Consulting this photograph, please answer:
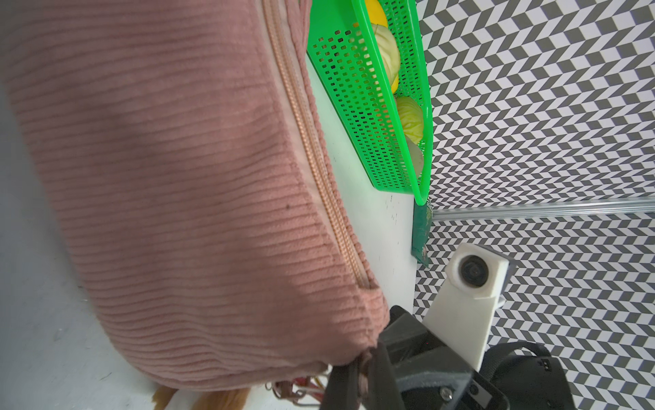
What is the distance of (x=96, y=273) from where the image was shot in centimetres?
10.8

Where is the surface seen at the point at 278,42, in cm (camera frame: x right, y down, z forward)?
(-2.4, -6.6, 9.6)

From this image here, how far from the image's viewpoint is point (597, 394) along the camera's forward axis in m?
0.609

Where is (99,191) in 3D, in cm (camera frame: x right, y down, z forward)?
(-10.4, -0.8, 10.0)

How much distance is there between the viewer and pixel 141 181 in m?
0.098

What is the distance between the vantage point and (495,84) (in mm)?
525

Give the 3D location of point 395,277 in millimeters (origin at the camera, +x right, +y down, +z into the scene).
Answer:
(148, 157, 582)

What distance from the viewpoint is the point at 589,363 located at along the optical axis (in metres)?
0.634

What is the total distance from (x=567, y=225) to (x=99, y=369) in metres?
1.106

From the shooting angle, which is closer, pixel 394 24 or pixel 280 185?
pixel 280 185

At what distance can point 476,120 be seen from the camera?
0.612 m

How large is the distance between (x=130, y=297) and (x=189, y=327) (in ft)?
0.102

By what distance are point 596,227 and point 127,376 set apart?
1.127m

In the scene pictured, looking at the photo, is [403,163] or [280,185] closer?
[280,185]

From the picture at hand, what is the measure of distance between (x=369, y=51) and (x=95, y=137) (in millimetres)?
245

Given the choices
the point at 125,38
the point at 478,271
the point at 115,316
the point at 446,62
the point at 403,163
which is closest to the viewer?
the point at 125,38

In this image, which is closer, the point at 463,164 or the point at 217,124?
the point at 217,124

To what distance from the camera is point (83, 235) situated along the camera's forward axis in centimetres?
10.5

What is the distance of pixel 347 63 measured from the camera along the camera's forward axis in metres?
0.280

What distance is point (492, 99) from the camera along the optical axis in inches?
21.89

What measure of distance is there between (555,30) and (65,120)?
0.666 m

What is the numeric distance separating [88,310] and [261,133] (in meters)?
0.135

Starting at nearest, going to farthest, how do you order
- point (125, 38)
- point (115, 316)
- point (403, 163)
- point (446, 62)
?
point (125, 38) → point (115, 316) → point (403, 163) → point (446, 62)
